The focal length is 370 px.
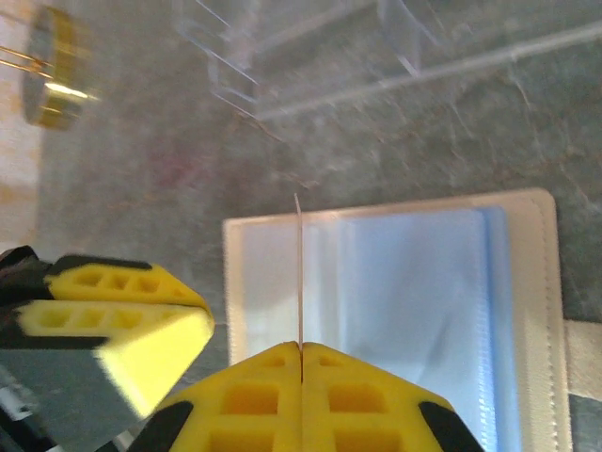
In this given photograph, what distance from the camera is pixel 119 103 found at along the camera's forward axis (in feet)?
1.135

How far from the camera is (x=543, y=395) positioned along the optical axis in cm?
11.4

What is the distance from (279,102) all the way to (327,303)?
0.365 ft

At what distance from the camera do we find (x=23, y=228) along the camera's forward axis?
1.928 ft

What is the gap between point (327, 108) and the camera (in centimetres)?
18.0

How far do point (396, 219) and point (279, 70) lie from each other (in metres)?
0.111

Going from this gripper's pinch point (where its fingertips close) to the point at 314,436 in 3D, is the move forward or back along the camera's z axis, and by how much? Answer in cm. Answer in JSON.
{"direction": "back", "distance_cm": 3.9}

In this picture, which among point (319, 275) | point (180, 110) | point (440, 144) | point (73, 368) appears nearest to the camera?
point (73, 368)

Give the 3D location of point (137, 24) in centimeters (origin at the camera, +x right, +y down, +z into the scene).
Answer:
(-15.1, -17.8, 32.8)

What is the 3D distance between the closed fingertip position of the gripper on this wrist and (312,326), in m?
0.082

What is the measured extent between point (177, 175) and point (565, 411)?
0.831ft

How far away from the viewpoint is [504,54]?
0.422 feet

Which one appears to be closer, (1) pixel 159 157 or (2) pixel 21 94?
(1) pixel 159 157

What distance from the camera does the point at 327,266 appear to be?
171 mm

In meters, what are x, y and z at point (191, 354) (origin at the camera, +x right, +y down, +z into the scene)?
(-0.044, 0.051, 0.143)

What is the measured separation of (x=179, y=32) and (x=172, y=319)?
236 millimetres

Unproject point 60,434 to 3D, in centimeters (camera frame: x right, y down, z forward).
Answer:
(-8.7, 7.5, 12.9)

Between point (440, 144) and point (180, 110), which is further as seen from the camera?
point (180, 110)

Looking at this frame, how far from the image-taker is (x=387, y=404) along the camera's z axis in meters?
0.065

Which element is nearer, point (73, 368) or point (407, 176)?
point (73, 368)

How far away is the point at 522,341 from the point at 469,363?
1.9cm

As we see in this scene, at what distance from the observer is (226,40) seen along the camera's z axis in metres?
0.239

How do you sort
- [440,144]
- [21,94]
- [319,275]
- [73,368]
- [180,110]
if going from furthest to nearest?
[21,94] > [180,110] > [319,275] > [440,144] > [73,368]

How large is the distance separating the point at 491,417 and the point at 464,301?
39 mm

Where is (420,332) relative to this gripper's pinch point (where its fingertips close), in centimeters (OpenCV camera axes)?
(4.4, 0.7, 4.6)

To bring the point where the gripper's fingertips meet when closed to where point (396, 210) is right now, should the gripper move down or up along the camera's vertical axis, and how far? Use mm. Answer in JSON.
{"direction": "up", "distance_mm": 40}

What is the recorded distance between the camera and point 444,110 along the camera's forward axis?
0.142 meters
